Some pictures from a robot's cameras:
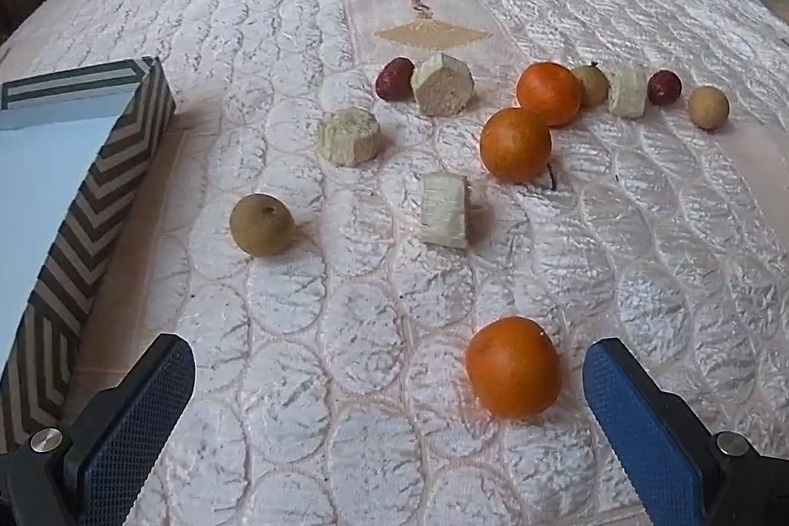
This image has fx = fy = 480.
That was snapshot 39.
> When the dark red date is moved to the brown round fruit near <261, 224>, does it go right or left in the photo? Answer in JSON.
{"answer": "left"}
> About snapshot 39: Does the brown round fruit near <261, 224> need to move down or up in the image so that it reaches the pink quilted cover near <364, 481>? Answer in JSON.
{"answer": "down"}
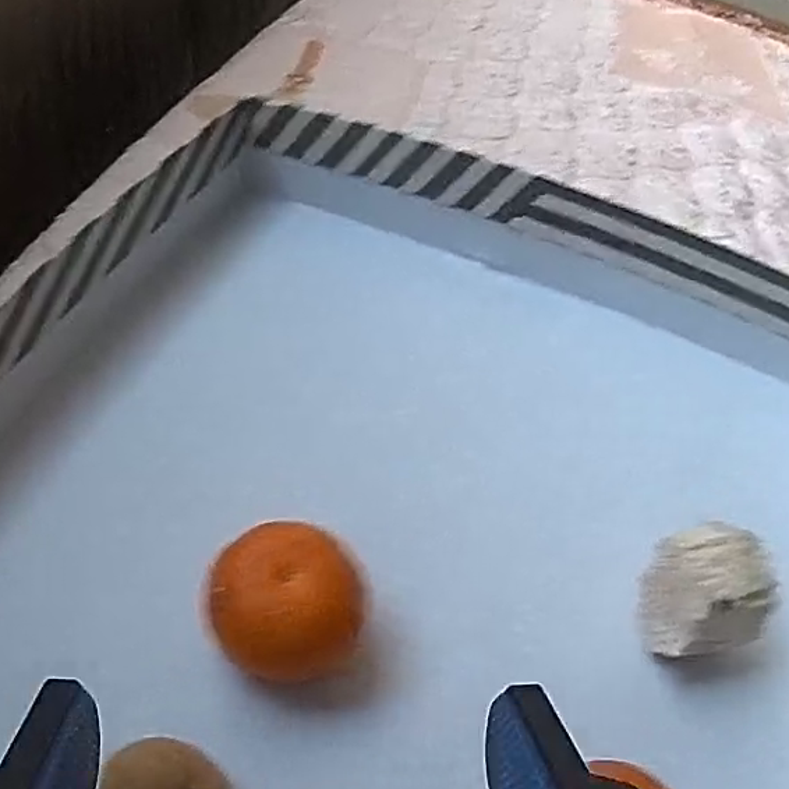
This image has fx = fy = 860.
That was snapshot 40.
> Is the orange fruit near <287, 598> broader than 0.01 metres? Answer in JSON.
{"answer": true}
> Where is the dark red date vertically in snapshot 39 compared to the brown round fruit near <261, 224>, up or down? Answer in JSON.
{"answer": "up"}
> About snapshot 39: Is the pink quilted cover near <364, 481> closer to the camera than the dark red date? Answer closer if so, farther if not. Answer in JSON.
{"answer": "closer"}
